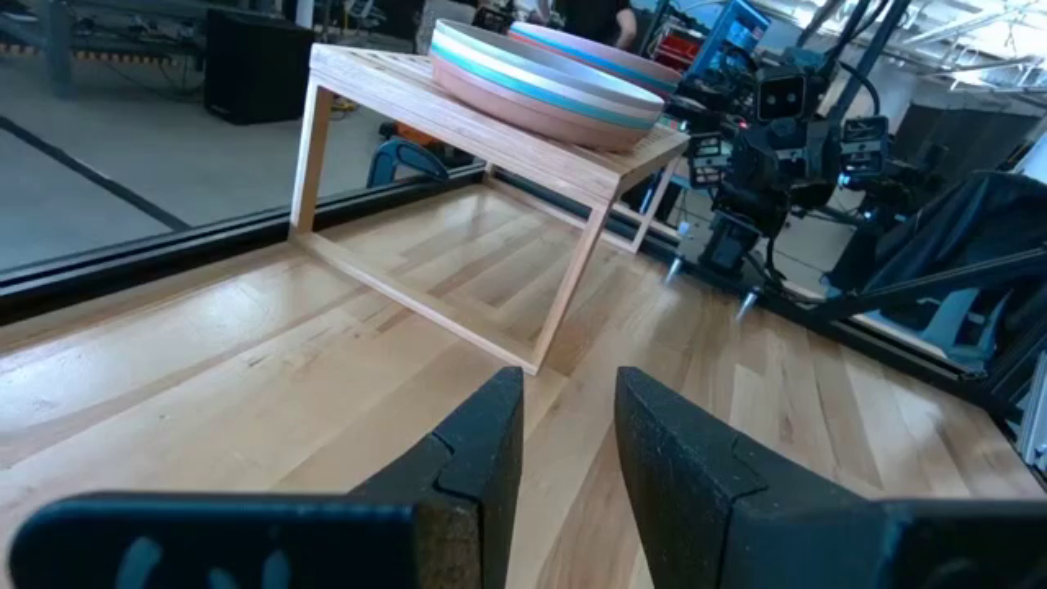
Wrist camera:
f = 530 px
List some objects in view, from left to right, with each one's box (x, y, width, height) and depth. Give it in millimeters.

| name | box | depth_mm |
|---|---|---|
| black box | [204, 10, 110, 114] | 3143 |
| small wooden table | [290, 44, 397, 331] | 378 |
| pink round bowl | [430, 54, 218, 97] | 346 |
| pink round bowl | [509, 21, 173, 77] | 551 |

